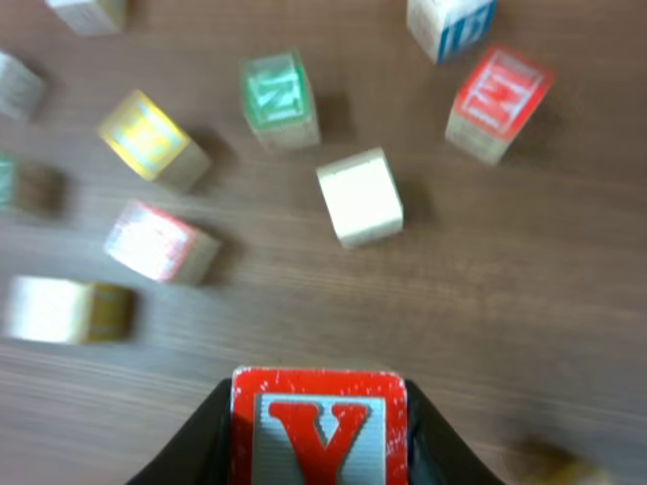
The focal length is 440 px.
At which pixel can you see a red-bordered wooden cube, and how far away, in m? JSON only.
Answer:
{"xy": [318, 438], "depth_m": 0.077}

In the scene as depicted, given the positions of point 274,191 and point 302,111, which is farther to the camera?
point 274,191

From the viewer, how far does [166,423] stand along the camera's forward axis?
0.220 meters

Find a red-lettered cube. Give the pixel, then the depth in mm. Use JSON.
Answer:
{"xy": [499, 100], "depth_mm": 191}

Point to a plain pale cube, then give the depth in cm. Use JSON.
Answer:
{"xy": [360, 198], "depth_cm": 19.4}

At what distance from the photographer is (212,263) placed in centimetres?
23.0

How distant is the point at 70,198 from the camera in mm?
250

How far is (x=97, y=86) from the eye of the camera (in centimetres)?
26.0

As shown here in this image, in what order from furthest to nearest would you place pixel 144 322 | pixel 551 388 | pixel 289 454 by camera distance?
pixel 144 322
pixel 551 388
pixel 289 454

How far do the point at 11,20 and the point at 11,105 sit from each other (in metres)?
0.066

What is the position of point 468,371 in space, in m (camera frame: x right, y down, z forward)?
(0.067, 0.060, 0.203)

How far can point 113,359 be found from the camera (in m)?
0.230

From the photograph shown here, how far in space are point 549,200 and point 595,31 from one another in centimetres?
9.2

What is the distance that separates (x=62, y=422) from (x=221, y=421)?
0.208 m

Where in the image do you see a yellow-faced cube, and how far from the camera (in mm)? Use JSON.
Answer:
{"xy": [150, 138], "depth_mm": 215}

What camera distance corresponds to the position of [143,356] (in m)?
0.228

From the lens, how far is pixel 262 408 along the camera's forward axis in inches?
3.05

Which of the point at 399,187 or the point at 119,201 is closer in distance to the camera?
the point at 399,187

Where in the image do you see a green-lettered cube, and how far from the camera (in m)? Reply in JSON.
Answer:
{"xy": [281, 99], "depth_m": 0.207}

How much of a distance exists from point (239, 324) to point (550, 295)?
0.495ft

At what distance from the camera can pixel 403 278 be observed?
214mm

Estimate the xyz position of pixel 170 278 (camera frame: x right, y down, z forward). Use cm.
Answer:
(-7.3, 1.7, 20.8)
